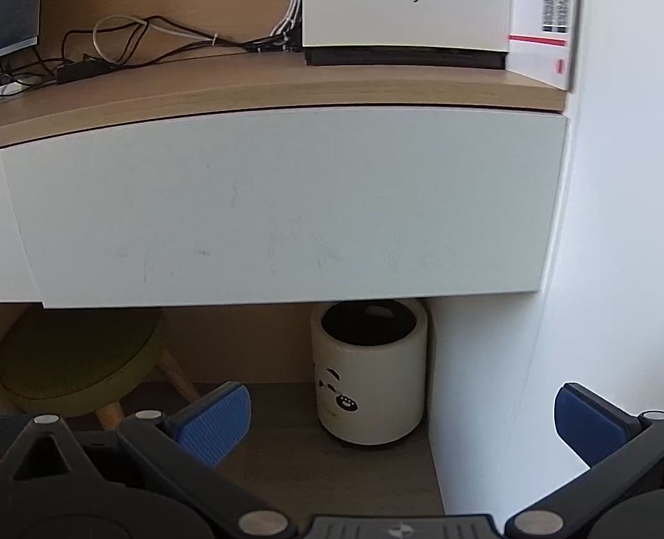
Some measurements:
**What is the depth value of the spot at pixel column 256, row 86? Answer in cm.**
Looking through the camera, the spot at pixel column 256, row 86 is about 32.2 cm away.

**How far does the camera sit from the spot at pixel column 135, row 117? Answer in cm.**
The z-distance from the camera to the spot at pixel column 135, row 117 is 32.5 cm.

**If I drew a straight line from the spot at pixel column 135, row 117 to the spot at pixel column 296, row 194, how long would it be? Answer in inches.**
The 3D distance between the spot at pixel column 135, row 117 and the spot at pixel column 296, row 194 comes to 5.6 in.

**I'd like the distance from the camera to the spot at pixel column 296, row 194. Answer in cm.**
Along the camera's viewing axis, the spot at pixel column 296, row 194 is 35.6 cm out.

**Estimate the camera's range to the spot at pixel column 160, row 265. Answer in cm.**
The camera sees the spot at pixel column 160, row 265 at a depth of 38.4 cm.

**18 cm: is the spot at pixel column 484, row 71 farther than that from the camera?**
Yes

